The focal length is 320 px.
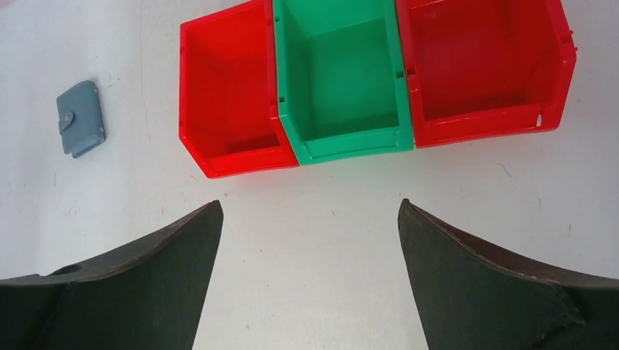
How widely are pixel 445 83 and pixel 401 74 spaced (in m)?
0.086

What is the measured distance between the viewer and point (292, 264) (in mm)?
362

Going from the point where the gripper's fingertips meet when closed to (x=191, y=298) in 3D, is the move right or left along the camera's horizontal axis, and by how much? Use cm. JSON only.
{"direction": "left", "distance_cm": 4.2}

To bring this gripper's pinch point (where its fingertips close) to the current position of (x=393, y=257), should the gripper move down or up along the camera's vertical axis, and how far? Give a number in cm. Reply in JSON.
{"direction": "down", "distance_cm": 6.8}

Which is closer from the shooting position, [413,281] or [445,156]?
[413,281]

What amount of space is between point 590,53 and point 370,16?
220mm

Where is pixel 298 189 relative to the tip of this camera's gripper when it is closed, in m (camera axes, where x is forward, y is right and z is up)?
(0.223, -0.015, -0.001)

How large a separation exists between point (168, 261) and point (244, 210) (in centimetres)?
30.1

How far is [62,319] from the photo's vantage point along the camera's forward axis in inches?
2.16

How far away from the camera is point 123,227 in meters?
0.454

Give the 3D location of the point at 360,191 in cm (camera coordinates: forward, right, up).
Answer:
(34.9, 5.3, -1.8)

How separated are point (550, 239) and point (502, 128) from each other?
0.363 ft

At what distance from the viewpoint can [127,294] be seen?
0.240ft

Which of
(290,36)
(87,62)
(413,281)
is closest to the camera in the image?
(413,281)

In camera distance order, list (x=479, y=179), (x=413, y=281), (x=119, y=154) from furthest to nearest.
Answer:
(x=119, y=154)
(x=479, y=179)
(x=413, y=281)

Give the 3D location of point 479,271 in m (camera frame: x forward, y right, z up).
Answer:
(0.079, 0.042, -0.024)

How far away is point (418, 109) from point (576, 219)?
0.571 feet

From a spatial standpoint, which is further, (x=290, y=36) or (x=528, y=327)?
(x=290, y=36)

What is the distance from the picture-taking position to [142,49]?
498mm

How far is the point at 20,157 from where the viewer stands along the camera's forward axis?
1.834 feet

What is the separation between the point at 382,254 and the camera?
33.1 cm

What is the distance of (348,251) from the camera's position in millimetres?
343

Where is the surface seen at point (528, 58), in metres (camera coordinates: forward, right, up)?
(0.289, 0.201, 0.108)

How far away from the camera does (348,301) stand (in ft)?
1.099

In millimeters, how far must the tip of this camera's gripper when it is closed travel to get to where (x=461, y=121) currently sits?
199

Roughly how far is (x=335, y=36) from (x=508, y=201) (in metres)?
0.266

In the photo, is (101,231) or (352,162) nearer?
(352,162)
